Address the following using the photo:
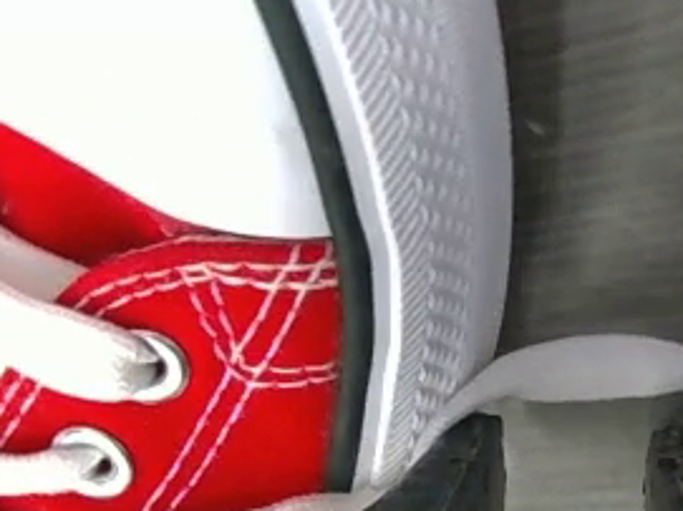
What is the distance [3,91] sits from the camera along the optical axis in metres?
0.139

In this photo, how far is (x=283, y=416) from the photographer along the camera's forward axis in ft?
0.447

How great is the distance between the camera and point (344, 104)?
0.115 metres

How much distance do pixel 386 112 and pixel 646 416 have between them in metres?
0.059

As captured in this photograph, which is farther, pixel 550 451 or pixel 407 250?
pixel 550 451

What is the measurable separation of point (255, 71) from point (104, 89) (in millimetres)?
21

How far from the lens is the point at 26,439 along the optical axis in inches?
5.95

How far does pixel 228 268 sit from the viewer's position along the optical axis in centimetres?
13.2

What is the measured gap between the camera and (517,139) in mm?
142

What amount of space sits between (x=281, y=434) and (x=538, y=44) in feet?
0.190

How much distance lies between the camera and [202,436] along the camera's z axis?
14.0 cm

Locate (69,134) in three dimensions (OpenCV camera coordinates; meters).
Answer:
(-0.030, -0.014, 0.137)

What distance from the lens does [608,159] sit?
0.136m

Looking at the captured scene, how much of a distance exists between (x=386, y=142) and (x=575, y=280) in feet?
0.133

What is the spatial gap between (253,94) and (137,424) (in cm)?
4.6

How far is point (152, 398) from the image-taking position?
0.459ft

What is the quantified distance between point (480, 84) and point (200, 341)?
45 millimetres

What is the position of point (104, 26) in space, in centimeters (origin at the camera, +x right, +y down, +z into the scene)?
(-2.4, -2.4, 12.7)

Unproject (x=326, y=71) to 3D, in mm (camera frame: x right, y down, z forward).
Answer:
(-1, -18, 114)
